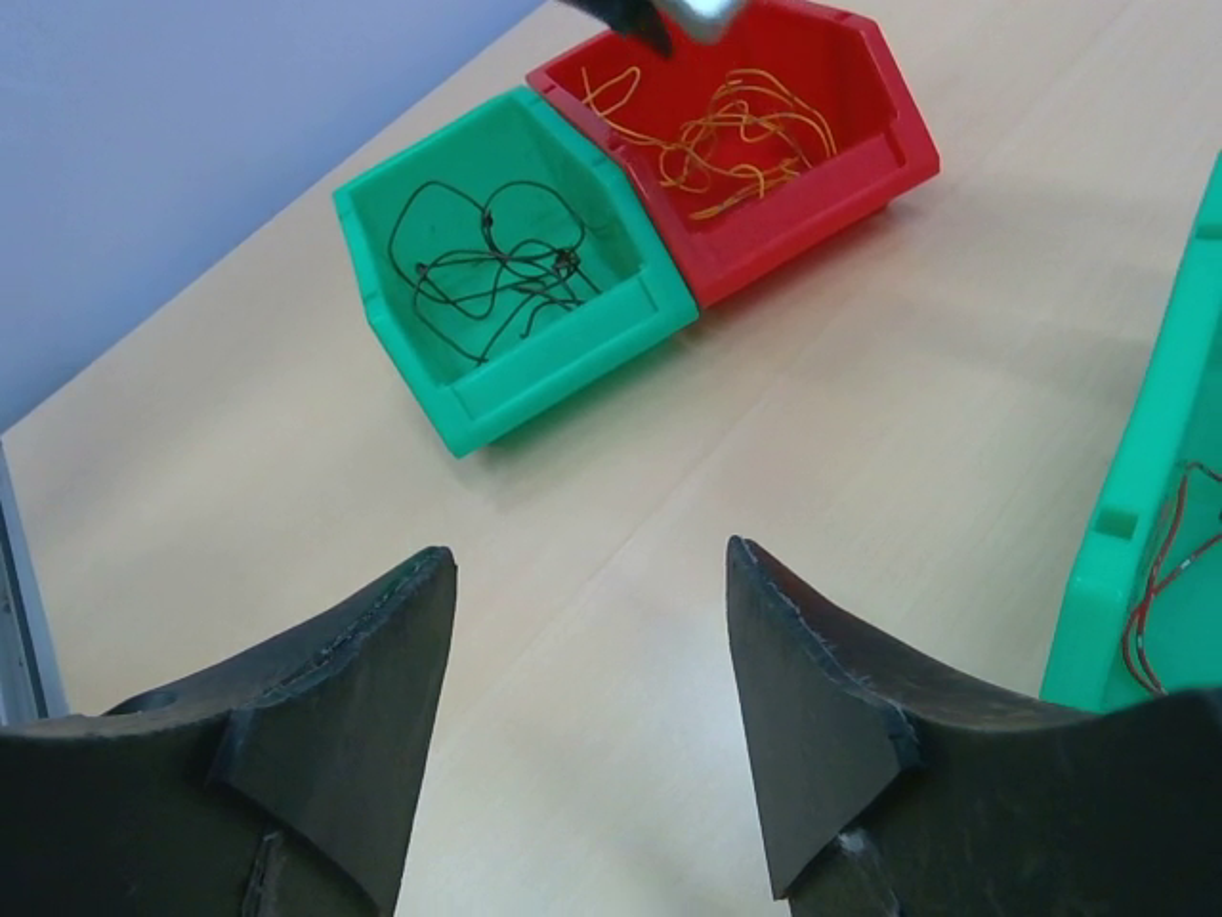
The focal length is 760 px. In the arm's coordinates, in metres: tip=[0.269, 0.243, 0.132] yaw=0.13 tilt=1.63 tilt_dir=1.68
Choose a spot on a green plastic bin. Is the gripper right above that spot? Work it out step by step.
Green plastic bin: at (1173, 430)
Going straight down, the gripper lands at: (732, 771)
Gap right in the image ≈ 0.119 m
Gap up in the image ≈ 0.024 m
Image right, in the arm's axes = (cos(yaw), sin(yaw)) = (cos(0.13), sin(0.13)) = (0.992, 0.130)
Image up, in the arm's axes = (-sin(yaw), cos(yaw)) = (-0.130, 0.992)
Move = gap right × image right + gap up × image up = 0.119 × (0.992, 0.130) + 0.024 × (-0.130, 0.992) = (0.115, 0.039) m
Goal = tip + move = (0.269, 0.243) + (0.115, 0.039) = (0.384, 0.282) m
Distance to move = √(0.115² + 0.039²) = 0.121 m
Lined up (within 0.02 m)? 0.121 ≥ 0.02, so no
